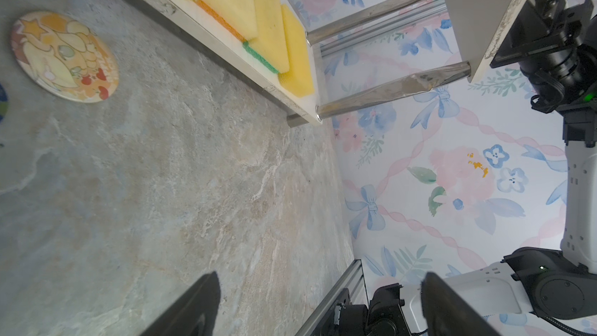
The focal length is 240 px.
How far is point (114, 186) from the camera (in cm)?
18.0
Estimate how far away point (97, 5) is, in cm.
19.3
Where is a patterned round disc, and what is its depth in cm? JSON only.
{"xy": [62, 55], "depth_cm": 16.1}
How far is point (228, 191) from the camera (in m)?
0.290
